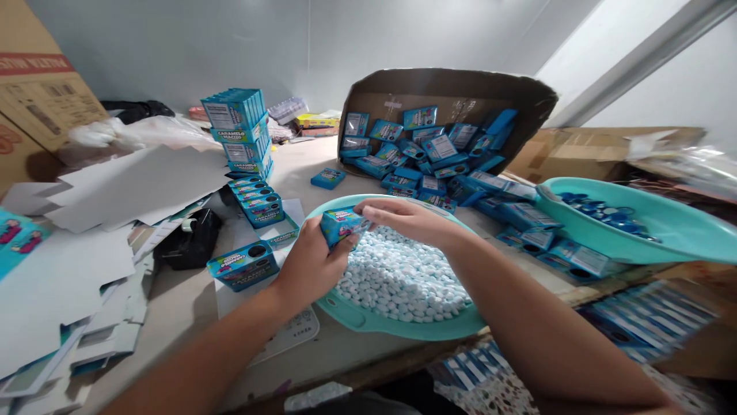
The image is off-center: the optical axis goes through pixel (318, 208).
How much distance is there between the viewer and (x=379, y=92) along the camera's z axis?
0.603 m

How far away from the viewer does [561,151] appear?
0.963 metres

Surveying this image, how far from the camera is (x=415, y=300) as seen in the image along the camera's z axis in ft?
0.803

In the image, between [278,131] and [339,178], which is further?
[278,131]

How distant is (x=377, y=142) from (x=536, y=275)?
0.644m

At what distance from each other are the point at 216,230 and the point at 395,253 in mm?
379

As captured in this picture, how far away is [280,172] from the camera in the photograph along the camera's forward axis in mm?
647

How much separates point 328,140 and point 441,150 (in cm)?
53.5

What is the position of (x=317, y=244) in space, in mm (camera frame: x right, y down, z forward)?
(-1, 56, 212)

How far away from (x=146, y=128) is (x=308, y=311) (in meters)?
0.689

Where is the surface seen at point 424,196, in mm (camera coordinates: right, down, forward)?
(304, -44, 526)

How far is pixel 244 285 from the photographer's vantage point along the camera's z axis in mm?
290

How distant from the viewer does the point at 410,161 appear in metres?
0.669

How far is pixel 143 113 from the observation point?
0.693m

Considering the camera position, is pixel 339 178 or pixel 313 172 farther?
pixel 313 172

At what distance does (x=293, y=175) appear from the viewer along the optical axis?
0.635m

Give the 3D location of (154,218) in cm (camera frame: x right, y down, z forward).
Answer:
(-31.3, 2.5, 35.0)

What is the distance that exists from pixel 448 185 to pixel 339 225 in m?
0.541

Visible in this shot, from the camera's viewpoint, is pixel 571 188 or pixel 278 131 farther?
pixel 278 131

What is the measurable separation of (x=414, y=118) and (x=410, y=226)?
62.1 centimetres

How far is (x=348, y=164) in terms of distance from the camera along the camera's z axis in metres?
0.663
